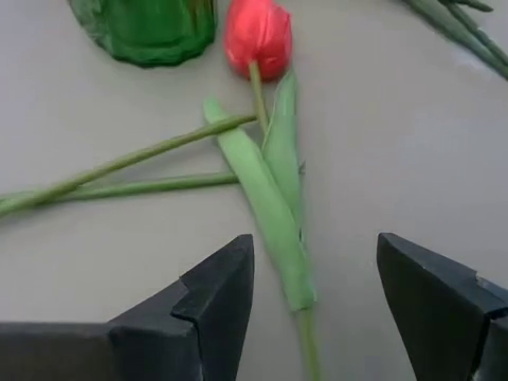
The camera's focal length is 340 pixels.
Considering only the image's vertical axis, the way the green vase located at (153, 32) lies from the green flower stem located at (29, 200) is up.
The horizontal direction the green flower stem located at (29, 200) must move in the image to reach the green vase located at (153, 32) is right.
